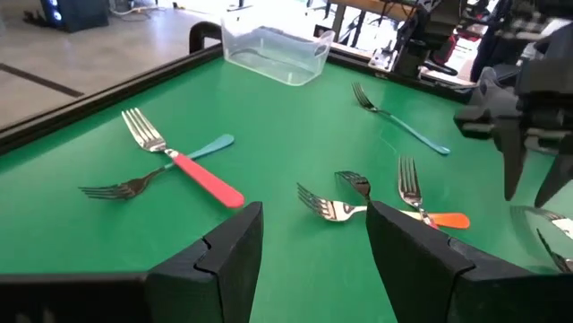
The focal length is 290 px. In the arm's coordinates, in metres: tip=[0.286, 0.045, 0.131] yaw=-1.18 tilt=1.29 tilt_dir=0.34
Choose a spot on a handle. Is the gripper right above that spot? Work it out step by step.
Handle: at (436, 147)
Spot straight below the gripper: below the image
Offset right in the image ≈ 0.239 m
Offset up in the image ≈ 0.295 m
Image right, in the arm's axes = (cos(yaw), sin(yaw)) = (cos(-1.18), sin(-1.18)) = (0.381, -0.925)
Image up, in the arm's axes = (-sin(yaw), cos(yaw)) = (0.925, 0.381)
Move = offset right × image right + offset up × image up = 0.239 × (0.381, -0.925) + 0.295 × (0.925, 0.381) = (0.364, -0.109) m
Goal = tip + move = (0.286, 0.045) + (0.364, -0.109) = (0.650, -0.064) m
Length of the move = √(0.364² + (-0.109)²) = 0.380 m
Lined up (within 0.02 m)? 0.380 ≥ 0.02, so no
